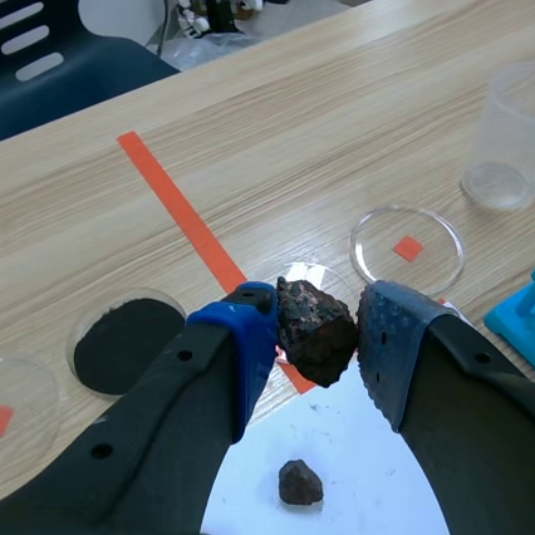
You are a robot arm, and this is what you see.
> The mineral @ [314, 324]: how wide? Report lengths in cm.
2.4 cm.
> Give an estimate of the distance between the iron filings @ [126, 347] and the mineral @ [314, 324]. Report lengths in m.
0.254 m.
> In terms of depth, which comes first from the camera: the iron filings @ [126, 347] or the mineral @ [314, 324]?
The mineral.
